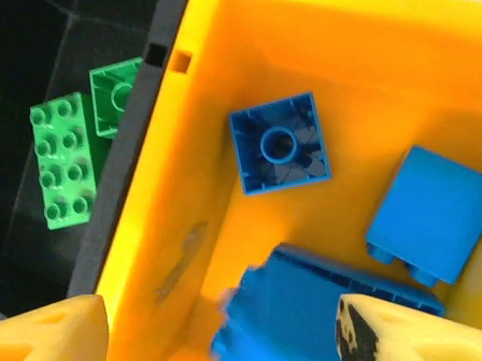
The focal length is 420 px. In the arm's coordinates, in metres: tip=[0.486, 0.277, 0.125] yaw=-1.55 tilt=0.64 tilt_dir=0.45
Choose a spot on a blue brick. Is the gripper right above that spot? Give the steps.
Blue brick: pixel (275, 344)
Going straight down, the gripper lands at: (270, 275)
Gap right in the picture ≈ 0.004 m
Gap up in the picture ≈ -0.019 m
Picture right, in the arm's axes = (cos(yaw), sin(yaw)) = (cos(-1.55), sin(-1.55)) = (0.021, -1.000)
Picture up, in the arm's axes = (-sin(yaw), cos(yaw)) = (1.000, 0.021)
Move = gap right × picture right + gap up × picture up = 0.004 × (0.021, -1.000) + (-0.019) × (1.000, 0.021) = (-0.019, -0.004) m
Goal = tip + move = (0.486, 0.277) + (-0.019, -0.004) = (0.467, 0.273) m
Length of the move = √((-0.019)² + (-0.004)²) = 0.019 m
Lined up (within 0.02 m)? 0.019 < 0.02, so yes
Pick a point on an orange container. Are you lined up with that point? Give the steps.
Orange container: pixel (452, 76)
Going straight down, the gripper lands at: (270, 275)
Gap right in the picture ≈ 0.062 m
Gap up in the picture ≈ 0.066 m
Picture right, in the arm's axes = (cos(yaw), sin(yaw)) = (cos(-1.55), sin(-1.55)) = (0.021, -1.000)
Picture up, in the arm's axes = (-sin(yaw), cos(yaw)) = (1.000, 0.021)
Move = gap right × picture right + gap up × picture up = 0.062 × (0.021, -1.000) + 0.066 × (1.000, 0.021) = (0.067, -0.061) m
Goal = tip + move = (0.486, 0.277) + (0.067, -0.061) = (0.553, 0.216) m
Length of the move = √(0.067² + (-0.061)²) = 0.091 m
Lined up (within 0.02 m)? 0.091 ≥ 0.02, so no
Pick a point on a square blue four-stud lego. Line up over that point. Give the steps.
Square blue four-stud lego: pixel (433, 216)
Going straight down, the gripper lands at: (270, 275)
Gap right in the picture ≈ 0.055 m
Gap up in the picture ≈ 0.020 m
Picture right, in the arm's axes = (cos(yaw), sin(yaw)) = (cos(-1.55), sin(-1.55)) = (0.021, -1.000)
Picture up, in the arm's axes = (-sin(yaw), cos(yaw)) = (1.000, 0.021)
Move = gap right × picture right + gap up × picture up = 0.055 × (0.021, -1.000) + 0.020 × (1.000, 0.021) = (0.021, -0.055) m
Goal = tip + move = (0.486, 0.277) + (0.021, -0.055) = (0.507, 0.222) m
Length of the move = √(0.021² + (-0.055)²) = 0.059 m
Already lined up (within 0.02 m)? 0.059 ≥ 0.02, so no
